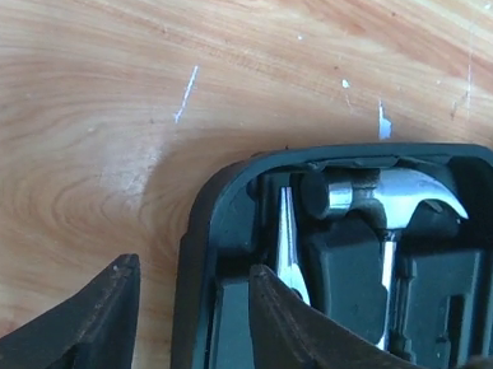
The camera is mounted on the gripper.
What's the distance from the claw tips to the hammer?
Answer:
8.8 centimetres
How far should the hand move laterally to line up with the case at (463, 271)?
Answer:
11.4 centimetres to the right
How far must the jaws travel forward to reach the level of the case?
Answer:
3.6 centimetres
